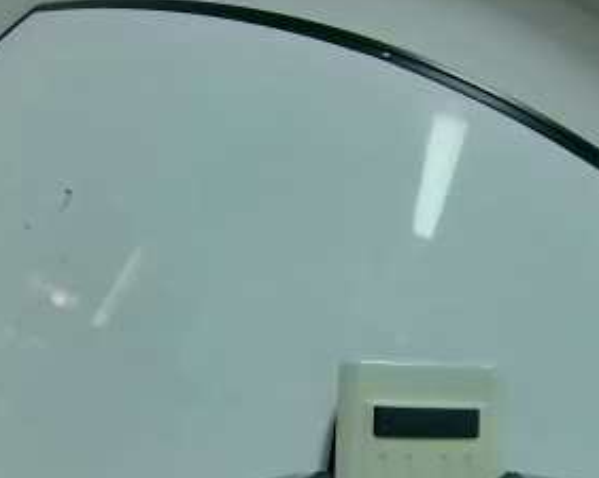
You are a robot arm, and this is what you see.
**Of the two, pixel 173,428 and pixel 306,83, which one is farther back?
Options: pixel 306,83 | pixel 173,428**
pixel 306,83

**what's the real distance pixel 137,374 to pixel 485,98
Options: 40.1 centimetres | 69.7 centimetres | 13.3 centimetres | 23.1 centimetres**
23.1 centimetres

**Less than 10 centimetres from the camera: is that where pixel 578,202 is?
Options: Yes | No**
No

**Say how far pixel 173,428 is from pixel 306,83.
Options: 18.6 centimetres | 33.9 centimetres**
18.6 centimetres

